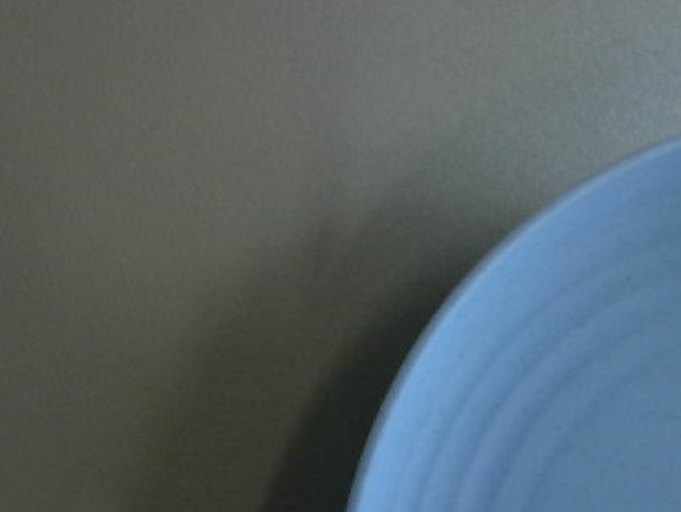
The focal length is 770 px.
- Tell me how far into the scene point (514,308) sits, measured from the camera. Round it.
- About 15 cm.
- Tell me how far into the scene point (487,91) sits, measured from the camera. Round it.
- About 18 cm.
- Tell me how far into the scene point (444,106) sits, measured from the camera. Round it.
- About 18 cm.
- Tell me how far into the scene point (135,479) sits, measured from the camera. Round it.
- About 15 cm.
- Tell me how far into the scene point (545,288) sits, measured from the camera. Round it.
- About 16 cm.
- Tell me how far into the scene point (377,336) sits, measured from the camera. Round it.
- About 17 cm.
